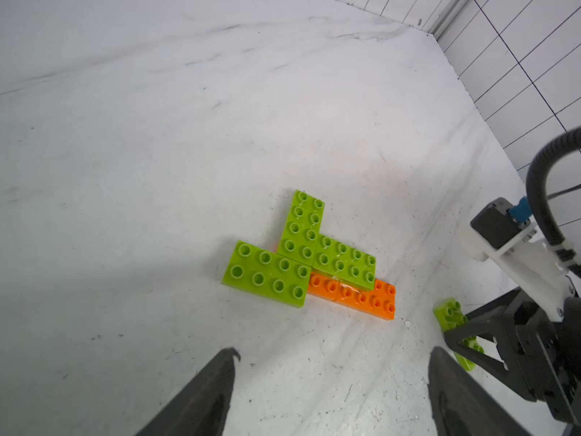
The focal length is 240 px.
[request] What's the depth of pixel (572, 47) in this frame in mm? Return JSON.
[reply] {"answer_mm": 404}
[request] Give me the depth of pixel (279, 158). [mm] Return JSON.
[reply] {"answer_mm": 260}
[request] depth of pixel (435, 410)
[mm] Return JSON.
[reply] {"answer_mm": 80}
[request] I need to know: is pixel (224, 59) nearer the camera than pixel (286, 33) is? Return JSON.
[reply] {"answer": true}
